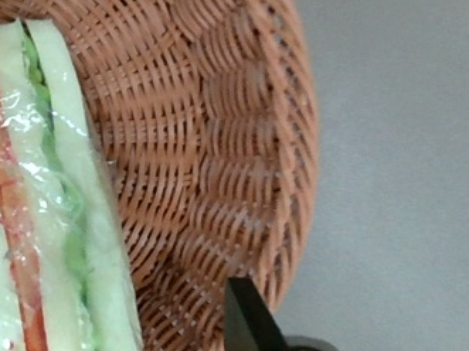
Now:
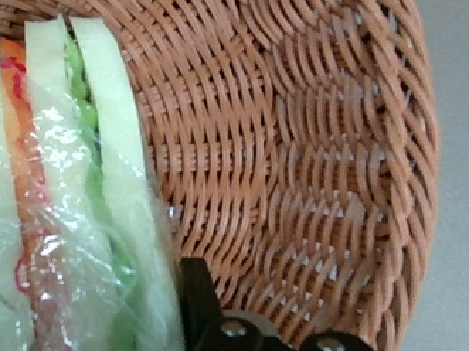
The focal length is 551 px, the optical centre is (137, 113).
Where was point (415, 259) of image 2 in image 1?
[302, 205]
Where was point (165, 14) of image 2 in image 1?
[106, 15]
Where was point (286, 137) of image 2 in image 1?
[211, 114]
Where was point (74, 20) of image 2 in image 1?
[29, 23]
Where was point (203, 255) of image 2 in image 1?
[146, 212]
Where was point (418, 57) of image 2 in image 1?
[297, 47]
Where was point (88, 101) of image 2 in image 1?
[43, 83]
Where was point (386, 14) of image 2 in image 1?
[271, 13]
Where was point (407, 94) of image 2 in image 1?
[292, 77]
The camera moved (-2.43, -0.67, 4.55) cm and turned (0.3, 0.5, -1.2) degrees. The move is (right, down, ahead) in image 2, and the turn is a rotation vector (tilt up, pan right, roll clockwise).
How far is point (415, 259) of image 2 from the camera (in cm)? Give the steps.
In image 1: (302, 205)
Lens distortion: small
Without the rotation = (302, 205) rotated by (-0.3, -0.5, 1.2) degrees = (295, 211)
Shift in x = 295 − 415 = -120 px
Pixels from centre = 295 − 137 = 158 px
Depth = (focal length × move right − pixels from centre × move ahead) / shift = (551 × (-2.43) − 158 × 4.55) / (-120) = (-1338.93 − 718.9) / (-120) = -2057.83 / (-120) = 17.1 cm
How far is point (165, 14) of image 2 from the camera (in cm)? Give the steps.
In image 1: (106, 15)
Lens distortion: small
Without the rotation = (106, 15) rotated by (-0.3, -0.5, 1.2) degrees = (103, 17)
Shift in x = 103 − 165 = -62 px
Pixels from centre = 103 − 137 = -34 px
Depth = (focal length × move right − pixels from centre × move ahead) / shift = (551 × (-2.43) − (-34) × 4.55) / (-62) = (-1338.93 − (-154.7)) / (-62) = -1184.23 / (-62) = 19.1 cm
